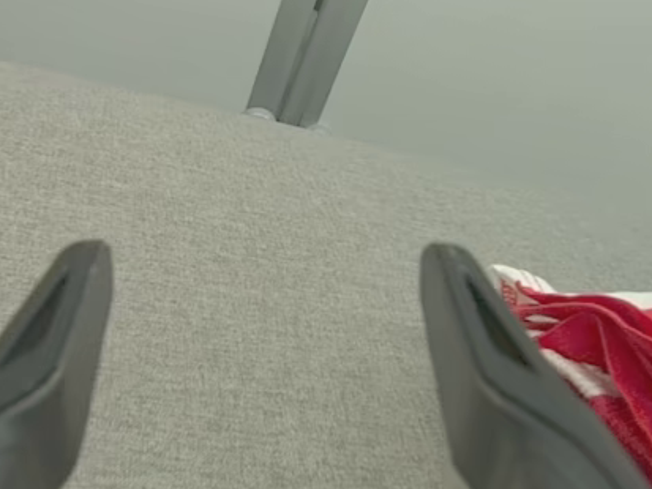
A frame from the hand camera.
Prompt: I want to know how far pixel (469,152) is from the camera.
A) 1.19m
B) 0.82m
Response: B)

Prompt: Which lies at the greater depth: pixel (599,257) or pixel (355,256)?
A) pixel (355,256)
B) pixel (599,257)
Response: B)

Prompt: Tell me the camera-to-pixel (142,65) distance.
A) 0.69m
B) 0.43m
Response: A)

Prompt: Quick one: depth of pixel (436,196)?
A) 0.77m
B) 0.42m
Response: B)

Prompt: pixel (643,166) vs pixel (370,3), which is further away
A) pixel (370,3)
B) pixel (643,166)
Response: B)

